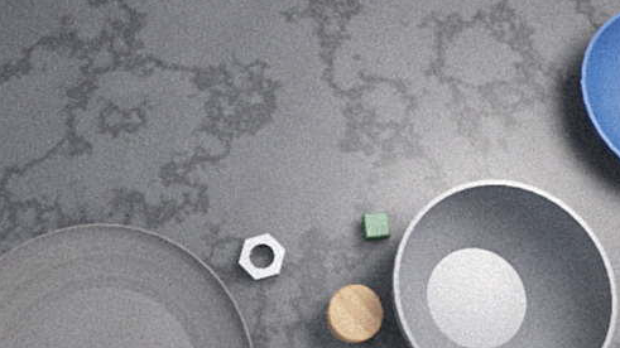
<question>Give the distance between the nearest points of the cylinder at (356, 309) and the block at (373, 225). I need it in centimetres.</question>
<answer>4.1 cm</answer>
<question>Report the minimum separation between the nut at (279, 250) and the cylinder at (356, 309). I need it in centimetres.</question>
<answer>4.6 cm</answer>
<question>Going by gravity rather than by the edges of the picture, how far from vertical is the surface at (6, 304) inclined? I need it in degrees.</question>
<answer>61 deg</answer>
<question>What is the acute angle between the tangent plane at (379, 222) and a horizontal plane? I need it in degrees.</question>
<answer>0 deg</answer>
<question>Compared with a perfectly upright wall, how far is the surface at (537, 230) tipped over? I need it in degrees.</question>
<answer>26 deg</answer>
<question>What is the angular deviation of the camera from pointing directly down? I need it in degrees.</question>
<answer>17 deg</answer>
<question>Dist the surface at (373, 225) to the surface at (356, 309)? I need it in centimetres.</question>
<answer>7.4 cm</answer>
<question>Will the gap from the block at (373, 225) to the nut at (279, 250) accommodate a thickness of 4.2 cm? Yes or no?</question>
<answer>yes</answer>
